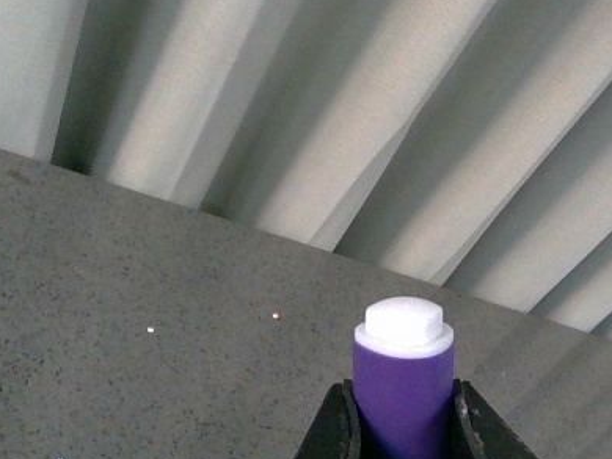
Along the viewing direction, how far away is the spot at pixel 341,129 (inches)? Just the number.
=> 19.2
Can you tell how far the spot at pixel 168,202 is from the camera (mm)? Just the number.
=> 491
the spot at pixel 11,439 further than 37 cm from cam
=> no
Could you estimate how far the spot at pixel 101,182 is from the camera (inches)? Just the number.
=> 18.4
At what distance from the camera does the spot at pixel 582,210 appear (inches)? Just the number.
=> 22.7
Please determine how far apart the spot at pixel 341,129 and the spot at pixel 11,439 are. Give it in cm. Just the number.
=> 31.3
